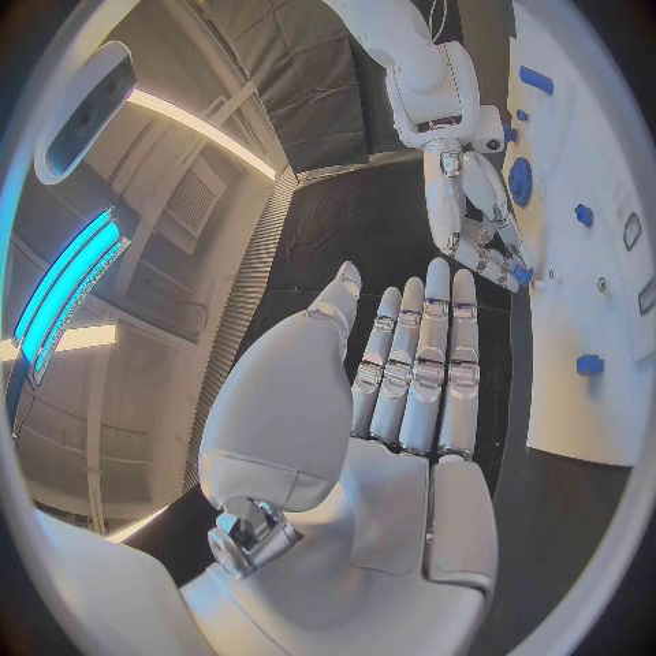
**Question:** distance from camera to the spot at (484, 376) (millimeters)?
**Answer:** The depth is 545 mm.

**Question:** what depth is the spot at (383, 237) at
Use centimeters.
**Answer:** Somewhere near 87.6 cm.

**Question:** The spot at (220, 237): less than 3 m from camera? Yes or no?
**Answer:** yes

